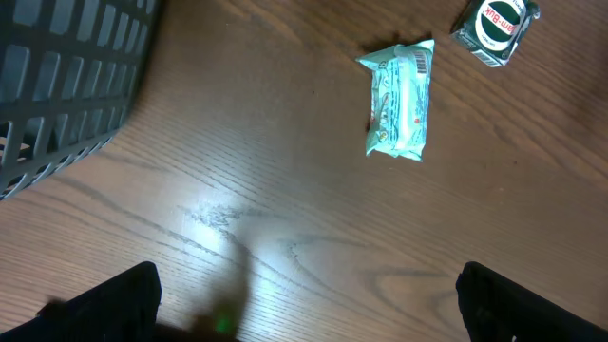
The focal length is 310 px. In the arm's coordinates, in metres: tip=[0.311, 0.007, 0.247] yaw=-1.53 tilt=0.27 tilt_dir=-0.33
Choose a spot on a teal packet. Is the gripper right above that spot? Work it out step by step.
Teal packet: pixel (400, 65)
Spot straight below the gripper: (282, 155)
Offset right in the image: about 0.114 m
Offset up in the image: about 0.094 m
Image right, in the arm's axes = (cos(yaw), sin(yaw)) = (cos(-1.53), sin(-1.53)) = (0.041, -0.999)
Image up, in the arm's axes = (-sin(yaw), cos(yaw)) = (0.999, 0.041)
Move = offset right * image right + offset up * image up = 0.114 * (0.041, -0.999) + 0.094 * (0.999, 0.041) = (0.099, -0.110) m
Goal = tip + move = (0.311, 0.007) + (0.099, -0.110) = (0.410, -0.103) m
Length of the move = sqrt(0.099^2 + (-0.110)^2) = 0.148 m
Lined up (within 0.02 m)? 0.148 >= 0.02, so no
